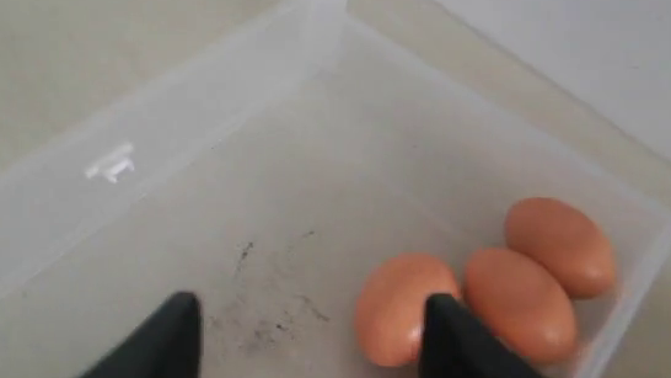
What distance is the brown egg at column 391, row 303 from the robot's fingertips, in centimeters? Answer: 15.8 centimetres.
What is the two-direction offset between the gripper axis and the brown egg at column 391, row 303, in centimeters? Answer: 3.3 centimetres right, then 7.8 centimetres down.
